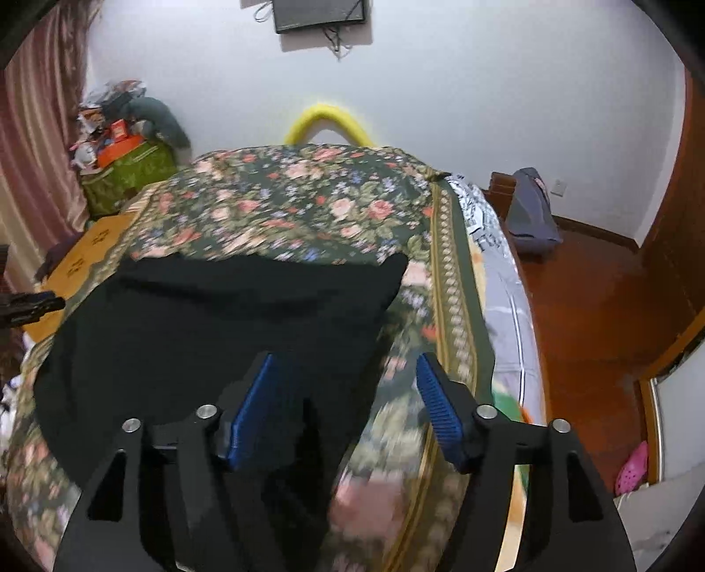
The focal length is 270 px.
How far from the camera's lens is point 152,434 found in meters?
0.061

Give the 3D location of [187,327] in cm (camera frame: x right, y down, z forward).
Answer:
(-13.7, 3.1, 20.8)

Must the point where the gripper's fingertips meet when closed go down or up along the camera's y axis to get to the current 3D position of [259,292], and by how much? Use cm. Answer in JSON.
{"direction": "up", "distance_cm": 3.6}

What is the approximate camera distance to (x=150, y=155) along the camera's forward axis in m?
1.134

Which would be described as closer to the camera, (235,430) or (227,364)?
(235,430)

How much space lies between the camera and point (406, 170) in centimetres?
47.1

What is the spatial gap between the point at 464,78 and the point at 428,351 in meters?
1.253

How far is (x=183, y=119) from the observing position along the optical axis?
1.159 metres

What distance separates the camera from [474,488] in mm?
46

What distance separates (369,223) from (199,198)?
0.384 m

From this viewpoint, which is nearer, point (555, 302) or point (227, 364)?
point (227, 364)

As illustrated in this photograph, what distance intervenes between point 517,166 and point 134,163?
204.6cm

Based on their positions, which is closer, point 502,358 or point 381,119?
point 502,358

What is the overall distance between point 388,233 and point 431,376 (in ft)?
1.075

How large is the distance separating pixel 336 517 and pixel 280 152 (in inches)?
26.42

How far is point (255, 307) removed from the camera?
0.736ft

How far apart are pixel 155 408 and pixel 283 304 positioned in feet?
0.446

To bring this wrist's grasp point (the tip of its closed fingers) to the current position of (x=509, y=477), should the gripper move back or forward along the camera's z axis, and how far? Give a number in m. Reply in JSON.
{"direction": "back", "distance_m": 0.083}

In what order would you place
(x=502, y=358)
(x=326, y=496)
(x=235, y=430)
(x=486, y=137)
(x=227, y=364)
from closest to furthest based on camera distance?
(x=235, y=430) → (x=326, y=496) → (x=227, y=364) → (x=502, y=358) → (x=486, y=137)

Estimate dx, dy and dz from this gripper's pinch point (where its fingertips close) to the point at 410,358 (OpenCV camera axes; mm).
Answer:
(50, 15, 75)

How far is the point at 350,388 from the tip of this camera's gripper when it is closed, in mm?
73

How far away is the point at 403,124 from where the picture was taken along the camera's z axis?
1.083 m

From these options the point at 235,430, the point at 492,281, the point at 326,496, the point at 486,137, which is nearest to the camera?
the point at 235,430

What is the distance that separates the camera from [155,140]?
3.695 feet

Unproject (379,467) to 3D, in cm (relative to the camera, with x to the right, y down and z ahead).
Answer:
(2.3, 11.8, 15.5)

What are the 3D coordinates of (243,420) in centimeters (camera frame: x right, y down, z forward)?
(-3.1, 3.9, 7.3)

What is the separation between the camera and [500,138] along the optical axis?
3.287ft
